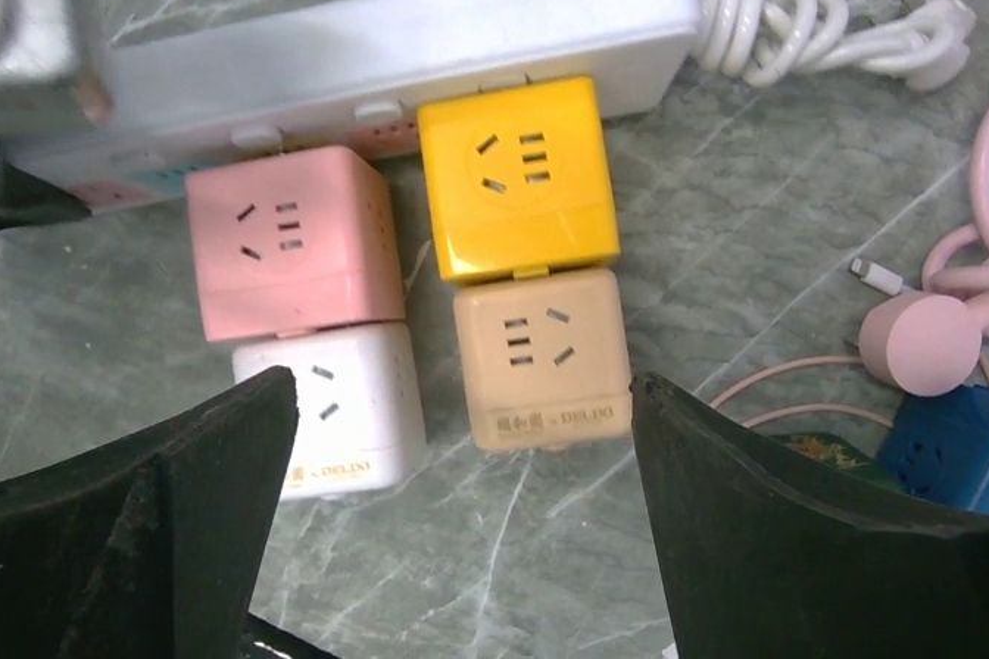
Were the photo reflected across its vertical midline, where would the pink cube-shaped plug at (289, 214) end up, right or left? right
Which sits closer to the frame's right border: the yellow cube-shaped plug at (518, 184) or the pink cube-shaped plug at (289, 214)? the yellow cube-shaped plug
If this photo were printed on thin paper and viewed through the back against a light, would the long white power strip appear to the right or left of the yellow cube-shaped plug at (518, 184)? right
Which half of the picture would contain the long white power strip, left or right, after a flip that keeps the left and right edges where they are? left
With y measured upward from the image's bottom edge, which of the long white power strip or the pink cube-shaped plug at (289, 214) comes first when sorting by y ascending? the pink cube-shaped plug
